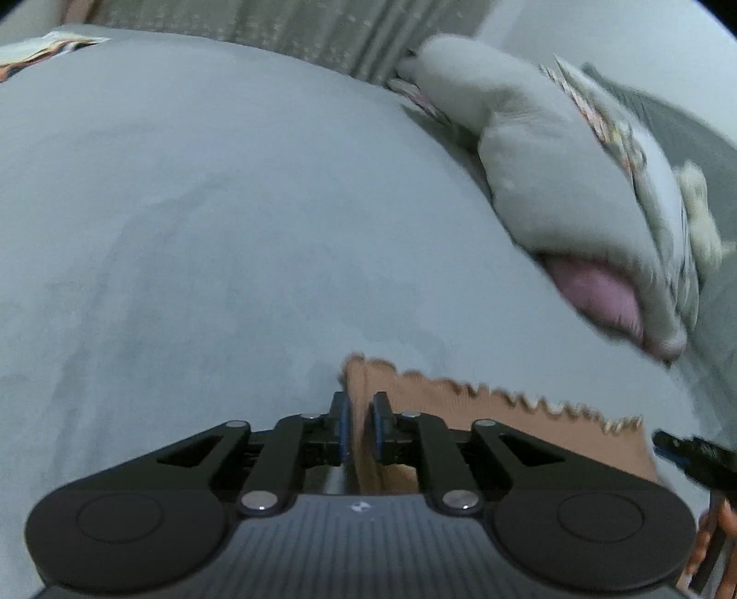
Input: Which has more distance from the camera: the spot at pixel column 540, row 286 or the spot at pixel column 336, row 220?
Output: The spot at pixel column 540, row 286
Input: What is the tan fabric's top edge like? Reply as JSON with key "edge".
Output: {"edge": "scalloped"}
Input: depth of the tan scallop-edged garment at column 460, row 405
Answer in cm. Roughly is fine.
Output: 20cm
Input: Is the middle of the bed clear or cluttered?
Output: The middle of the bed is mostly clear.
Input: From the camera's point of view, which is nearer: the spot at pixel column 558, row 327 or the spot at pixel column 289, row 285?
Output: The spot at pixel column 289, row 285
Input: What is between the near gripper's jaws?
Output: A fold of tan fabric is between the jaws.
